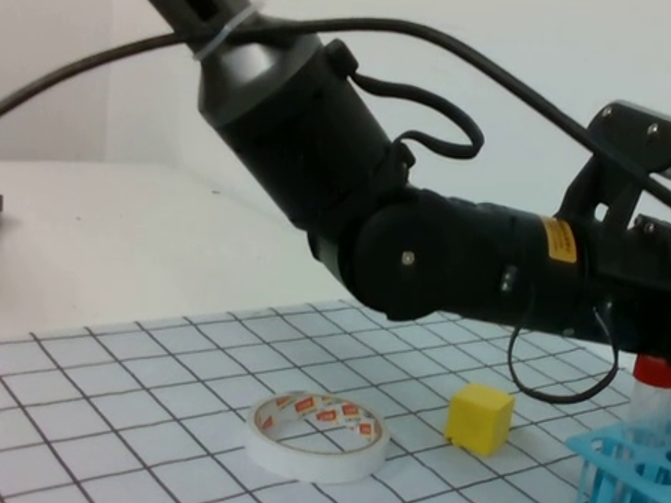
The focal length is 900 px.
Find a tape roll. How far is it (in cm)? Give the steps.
Pixel: (355, 428)
Opposite edges: (247, 431), (387, 445)
Apparent size = sqrt((387 - 247)^2 + (445 - 431)^2) = 141 px
Physical size: about 8.8 cm
Depth = focal length * physical size / apparent size = 900 * 8.8 / 141 = 56.2 cm
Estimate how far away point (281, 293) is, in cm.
94.6
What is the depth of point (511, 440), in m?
0.648
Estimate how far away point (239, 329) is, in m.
0.743
